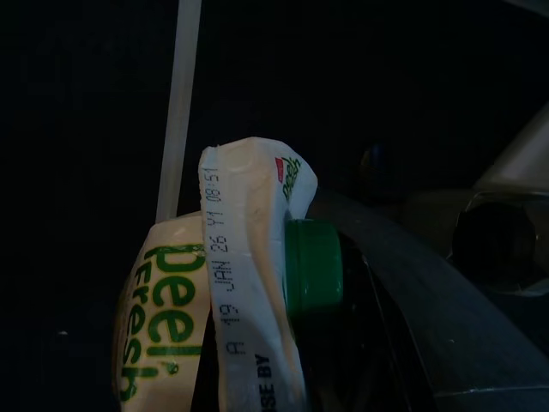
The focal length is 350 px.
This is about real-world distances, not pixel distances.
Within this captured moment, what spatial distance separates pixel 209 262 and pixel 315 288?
0.074 ft

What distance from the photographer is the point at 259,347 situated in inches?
2.50

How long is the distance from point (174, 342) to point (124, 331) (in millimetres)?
23

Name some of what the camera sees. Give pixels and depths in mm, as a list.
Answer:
- green cap [315, 268]: 75 mm

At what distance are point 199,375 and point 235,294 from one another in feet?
0.052

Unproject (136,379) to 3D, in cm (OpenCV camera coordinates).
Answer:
(-3.6, 4.5, 9.0)

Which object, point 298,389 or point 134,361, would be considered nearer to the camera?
point 298,389

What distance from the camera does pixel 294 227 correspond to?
0.270ft

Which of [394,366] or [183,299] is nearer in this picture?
[394,366]

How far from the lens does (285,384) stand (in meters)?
0.062

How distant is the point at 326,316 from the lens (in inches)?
2.94

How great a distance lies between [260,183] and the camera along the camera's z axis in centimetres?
8.2

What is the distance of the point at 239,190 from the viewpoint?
0.081 metres

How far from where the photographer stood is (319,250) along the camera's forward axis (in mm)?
77

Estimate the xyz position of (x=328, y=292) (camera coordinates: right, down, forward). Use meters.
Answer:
(0.011, 0.018, 0.074)

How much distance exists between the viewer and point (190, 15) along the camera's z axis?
545 mm

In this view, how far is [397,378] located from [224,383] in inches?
1.21
